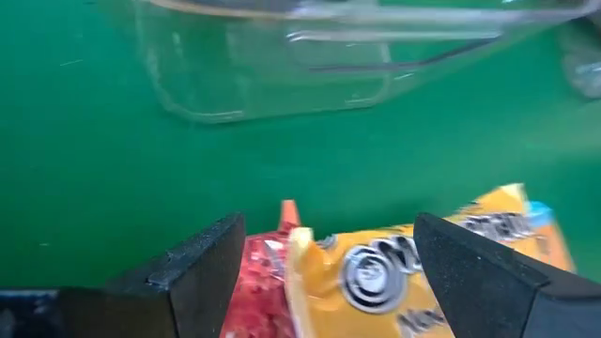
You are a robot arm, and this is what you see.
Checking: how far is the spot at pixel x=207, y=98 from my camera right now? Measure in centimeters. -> 16.2 centimeters.
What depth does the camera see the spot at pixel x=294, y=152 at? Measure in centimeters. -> 17.3 centimeters.
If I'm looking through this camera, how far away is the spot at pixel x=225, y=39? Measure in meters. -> 0.171 meters.
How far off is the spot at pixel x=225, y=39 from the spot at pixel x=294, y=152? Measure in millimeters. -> 75 millimeters.
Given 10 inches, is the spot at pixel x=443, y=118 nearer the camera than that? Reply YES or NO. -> YES.
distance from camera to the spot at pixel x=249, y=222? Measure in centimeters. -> 15.8 centimeters.
